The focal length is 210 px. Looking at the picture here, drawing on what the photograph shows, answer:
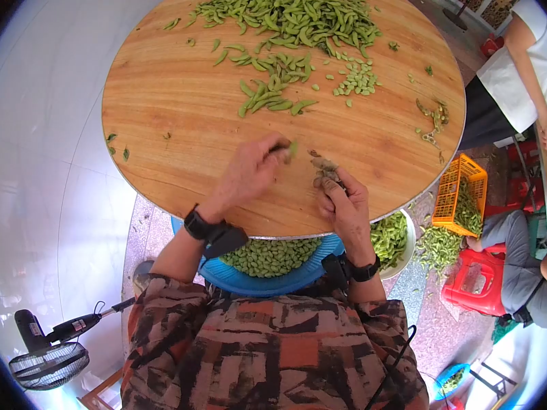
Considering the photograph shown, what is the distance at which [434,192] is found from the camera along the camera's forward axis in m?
1.037

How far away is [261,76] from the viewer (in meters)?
0.379

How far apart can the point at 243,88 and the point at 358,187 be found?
294 millimetres

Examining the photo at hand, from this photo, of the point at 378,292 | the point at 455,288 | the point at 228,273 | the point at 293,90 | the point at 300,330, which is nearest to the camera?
the point at 300,330

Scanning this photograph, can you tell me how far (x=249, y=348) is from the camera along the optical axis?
0.756ft

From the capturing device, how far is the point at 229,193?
0.263m

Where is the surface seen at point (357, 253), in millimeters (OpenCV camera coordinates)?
(134, 79, 311)

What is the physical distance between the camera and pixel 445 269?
100.0 cm

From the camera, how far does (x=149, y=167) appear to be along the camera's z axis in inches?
15.29

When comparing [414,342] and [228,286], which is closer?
[228,286]

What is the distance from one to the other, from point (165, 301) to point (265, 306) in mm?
164

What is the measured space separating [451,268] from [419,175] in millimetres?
1237

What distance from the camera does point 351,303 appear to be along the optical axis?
14.07 inches

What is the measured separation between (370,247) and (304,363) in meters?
0.201

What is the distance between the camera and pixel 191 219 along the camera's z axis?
0.276m

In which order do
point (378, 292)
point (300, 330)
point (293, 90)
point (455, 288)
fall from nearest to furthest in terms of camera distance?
point (300, 330) < point (378, 292) < point (293, 90) < point (455, 288)

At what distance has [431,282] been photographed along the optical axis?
1.001 m

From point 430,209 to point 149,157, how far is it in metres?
1.421

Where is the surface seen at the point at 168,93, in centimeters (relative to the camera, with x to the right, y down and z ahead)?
(-25.0, -26.0, 39.8)

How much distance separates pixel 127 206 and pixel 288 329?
1.238 metres

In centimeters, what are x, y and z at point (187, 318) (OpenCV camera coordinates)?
(-14.4, 19.1, 29.3)

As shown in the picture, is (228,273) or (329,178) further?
(228,273)

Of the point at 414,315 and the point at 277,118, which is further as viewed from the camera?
the point at 414,315
